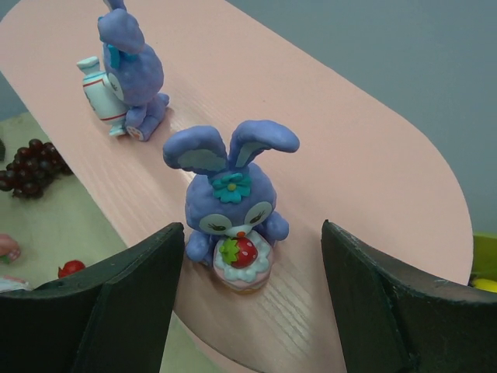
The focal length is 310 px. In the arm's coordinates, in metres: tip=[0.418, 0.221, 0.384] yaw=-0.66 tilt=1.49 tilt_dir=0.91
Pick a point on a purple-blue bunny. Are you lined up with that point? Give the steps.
Purple-blue bunny: at (230, 193)
Going straight down, the gripper lands at: (251, 228)
Offset right in the image ≈ -0.011 m
Offset up in the image ≈ -0.011 m (as if seen from straight overhead; perspective puts the point's pixel above the landing spot)
Image right, in the arm's axes = (cos(yaw), sin(yaw)) = (cos(-0.66), sin(-0.66)) = (0.790, -0.613)
Image up, in the arm's axes = (-sin(yaw), cos(yaw)) = (0.613, 0.790)
Move = offset right × image right + offset up × image up = -0.011 × (0.790, -0.613) + (-0.011) × (0.613, 0.790) = (-0.015, -0.002) m
Target = tip + move = (0.418, 0.221) + (-0.015, -0.002) = (0.403, 0.219) m
Length of the move = √((-0.015)² + (-0.002)²) = 0.015 m
Lined up (within 0.02 m)? 0.015 < 0.02, so yes
